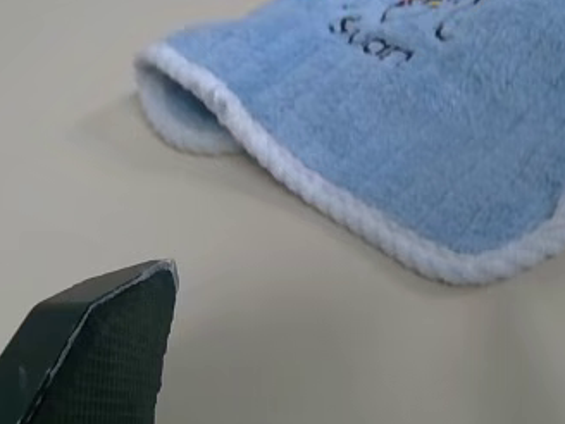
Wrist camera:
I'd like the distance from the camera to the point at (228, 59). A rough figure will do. 24 cm
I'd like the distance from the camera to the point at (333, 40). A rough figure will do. 24 cm
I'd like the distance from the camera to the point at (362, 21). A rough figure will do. 24 cm
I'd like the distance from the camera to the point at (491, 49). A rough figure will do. 22 cm
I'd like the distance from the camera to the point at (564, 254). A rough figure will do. 17 cm
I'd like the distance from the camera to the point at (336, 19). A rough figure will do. 25 cm
